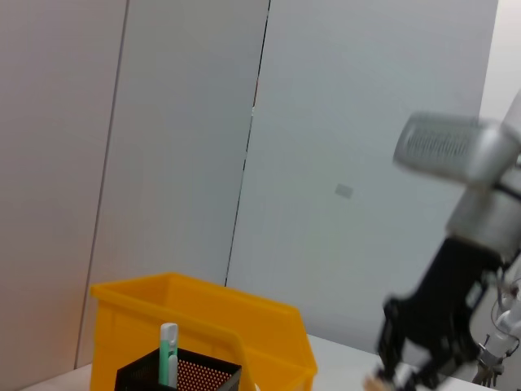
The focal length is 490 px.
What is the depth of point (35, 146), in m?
0.485
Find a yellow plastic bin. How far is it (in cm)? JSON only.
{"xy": [256, 333], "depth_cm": 57.2}
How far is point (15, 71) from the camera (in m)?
0.450
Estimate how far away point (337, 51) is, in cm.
88.4
